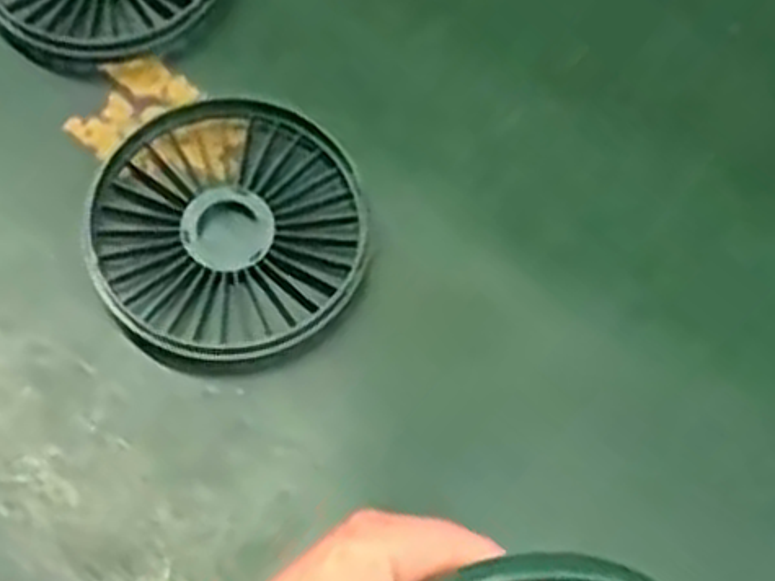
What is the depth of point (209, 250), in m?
0.369
